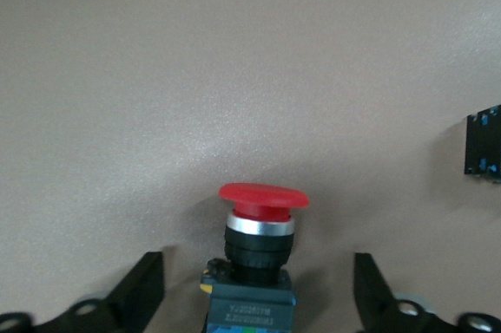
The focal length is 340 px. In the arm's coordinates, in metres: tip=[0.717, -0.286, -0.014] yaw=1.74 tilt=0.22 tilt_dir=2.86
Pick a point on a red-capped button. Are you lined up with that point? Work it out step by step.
Red-capped button: pixel (259, 202)
Where the gripper would land: (259, 261)
Error right in the picture: about -0.001 m
Error up in the picture: about 0.032 m
Picture right, in the arm's axes = (cos(yaw), sin(yaw)) = (cos(1.74), sin(1.74)) = (-0.168, 0.986)
Picture up, in the arm's axes = (-sin(yaw), cos(yaw)) = (-0.986, -0.168)
Move = error right * picture right + error up * picture up = -0.001 * (-0.168, 0.986) + 0.032 * (-0.986, -0.168) = (-0.031, -0.006) m
New position = tip + move = (0.717, -0.286) + (-0.031, -0.006) = (0.686, -0.292) m
Length of the move = sqrt((-0.031)^2 + (-0.006)^2) = 0.032 m
Lined up (within 0.02 m)? 0.032 >= 0.02, so no
